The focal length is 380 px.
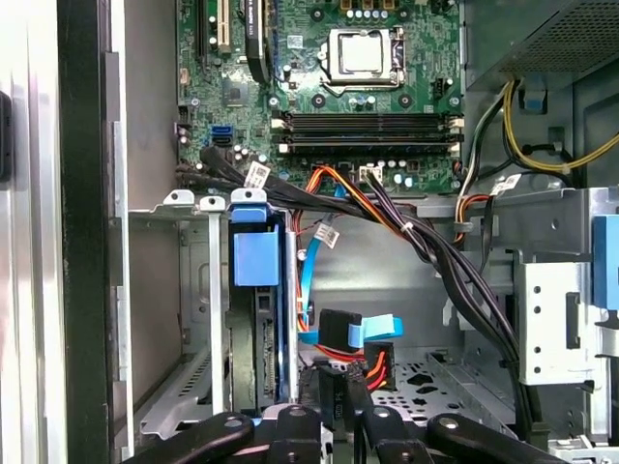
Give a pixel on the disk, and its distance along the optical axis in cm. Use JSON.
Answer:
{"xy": [256, 260], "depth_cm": 18.9}

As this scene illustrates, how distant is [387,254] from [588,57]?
0.706 feet

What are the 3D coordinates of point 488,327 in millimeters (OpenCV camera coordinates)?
(106, 54, 224)

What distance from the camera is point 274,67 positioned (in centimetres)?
31.5

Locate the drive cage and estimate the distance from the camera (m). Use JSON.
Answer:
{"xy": [185, 289], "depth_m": 0.341}

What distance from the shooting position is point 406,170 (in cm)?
33.1

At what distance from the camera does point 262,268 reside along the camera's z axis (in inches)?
7.47

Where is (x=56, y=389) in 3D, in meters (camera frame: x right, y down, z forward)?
(-0.228, 0.138, 0.341)

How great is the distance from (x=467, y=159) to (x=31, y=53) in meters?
0.40

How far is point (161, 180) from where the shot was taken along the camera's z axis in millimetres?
280

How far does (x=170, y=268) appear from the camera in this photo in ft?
1.03

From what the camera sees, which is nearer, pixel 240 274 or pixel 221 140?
pixel 240 274

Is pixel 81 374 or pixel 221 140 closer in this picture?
pixel 81 374

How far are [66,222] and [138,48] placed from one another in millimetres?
135

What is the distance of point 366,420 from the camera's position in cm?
11.1

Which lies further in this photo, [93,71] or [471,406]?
[471,406]

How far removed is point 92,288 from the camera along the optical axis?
0.17 metres

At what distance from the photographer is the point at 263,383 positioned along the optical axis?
0.20m

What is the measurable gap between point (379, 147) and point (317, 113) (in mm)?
64
